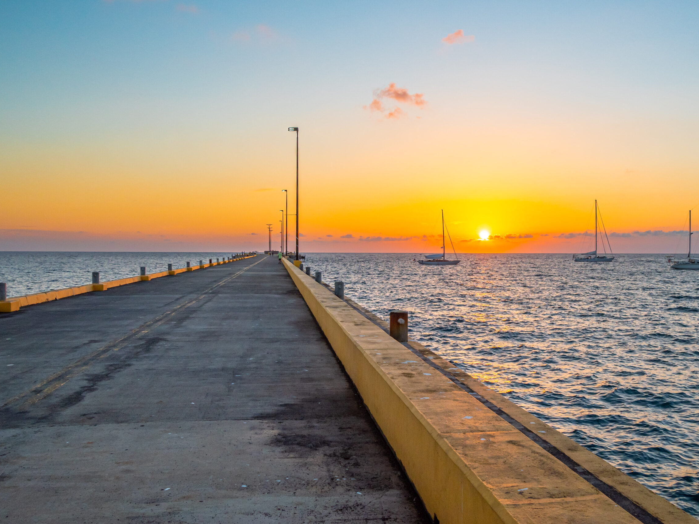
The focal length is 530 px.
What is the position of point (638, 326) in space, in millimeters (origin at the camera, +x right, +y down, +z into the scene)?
(17058, 3835, 30640)

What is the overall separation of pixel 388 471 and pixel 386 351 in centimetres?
252

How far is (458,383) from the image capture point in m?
8.58

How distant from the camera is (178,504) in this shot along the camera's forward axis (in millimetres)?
4489

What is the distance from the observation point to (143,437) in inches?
241

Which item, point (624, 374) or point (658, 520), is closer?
point (658, 520)

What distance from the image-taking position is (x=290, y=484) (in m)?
4.89

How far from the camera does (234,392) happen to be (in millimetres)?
8077

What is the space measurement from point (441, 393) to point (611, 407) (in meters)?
10.6

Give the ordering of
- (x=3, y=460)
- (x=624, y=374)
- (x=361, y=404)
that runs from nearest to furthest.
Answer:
1. (x=3, y=460)
2. (x=361, y=404)
3. (x=624, y=374)

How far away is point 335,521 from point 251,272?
133 feet

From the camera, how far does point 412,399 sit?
5.25 m

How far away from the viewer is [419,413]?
4.71m

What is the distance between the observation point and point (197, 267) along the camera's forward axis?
5324cm

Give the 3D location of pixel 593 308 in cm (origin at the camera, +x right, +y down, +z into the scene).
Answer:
(1906, 366, 4062)

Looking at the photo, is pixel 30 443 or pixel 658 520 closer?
pixel 658 520

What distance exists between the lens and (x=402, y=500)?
4601 millimetres

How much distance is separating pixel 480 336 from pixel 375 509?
21.9 m

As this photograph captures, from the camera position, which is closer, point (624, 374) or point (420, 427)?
point (420, 427)

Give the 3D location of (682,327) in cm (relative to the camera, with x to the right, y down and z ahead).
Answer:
(1987, 391, 3086)

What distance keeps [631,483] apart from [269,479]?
324cm

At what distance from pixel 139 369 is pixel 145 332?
4301 millimetres

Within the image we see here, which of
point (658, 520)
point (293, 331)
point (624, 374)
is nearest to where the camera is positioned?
point (658, 520)
